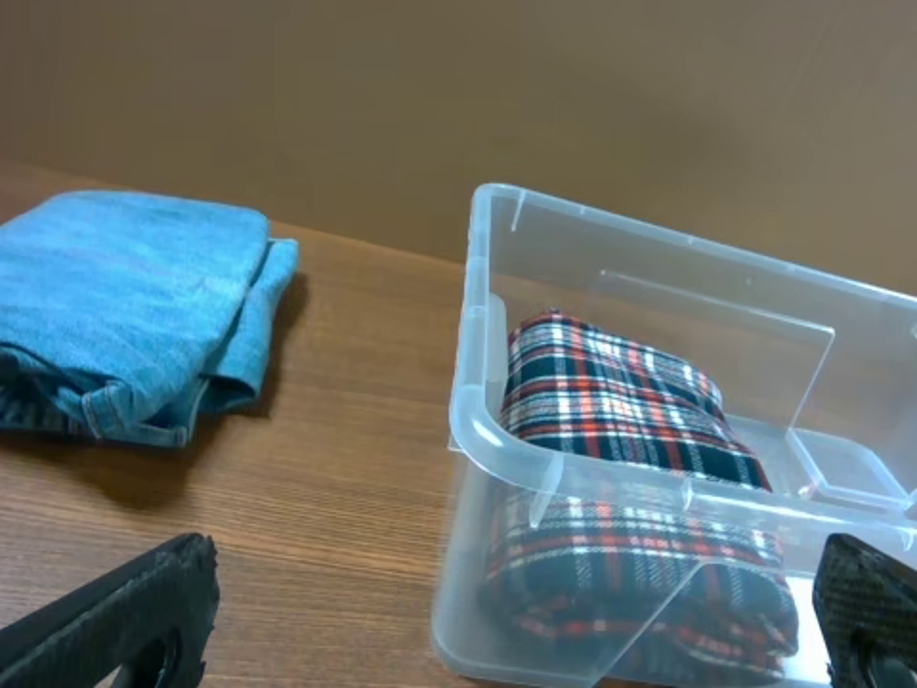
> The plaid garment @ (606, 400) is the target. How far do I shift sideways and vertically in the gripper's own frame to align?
4.6 centimetres to the right / 10.5 centimetres down.
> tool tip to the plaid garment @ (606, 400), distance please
Approximately 25.1 centimetres.
